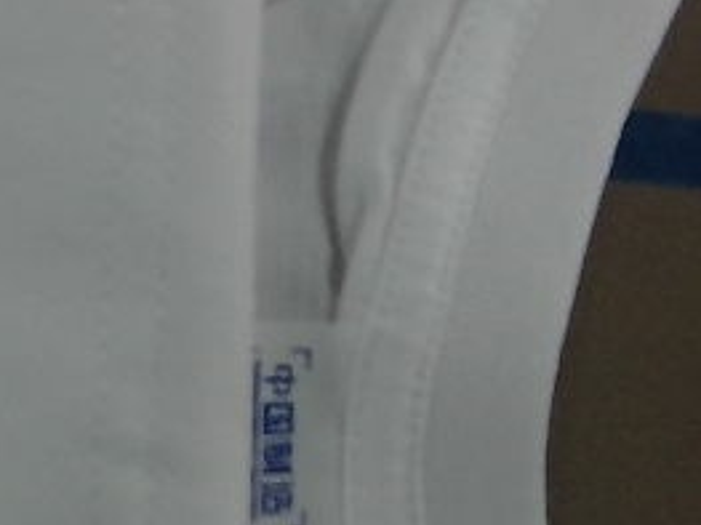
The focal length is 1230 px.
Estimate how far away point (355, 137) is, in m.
0.15
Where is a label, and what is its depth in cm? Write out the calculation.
Pixel: (294, 382)
Edges: (253, 443), (338, 444)
Apparent span = sqrt((338 - 253)**2 + (444 - 443)**2) = 85 px
Real span ~ 1.1 cm
Distance from the camera = focal length * real span / apparent span = 1230 * 1.1 / 85 = 15.9 cm
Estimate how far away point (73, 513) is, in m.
0.14
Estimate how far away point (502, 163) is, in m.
0.16
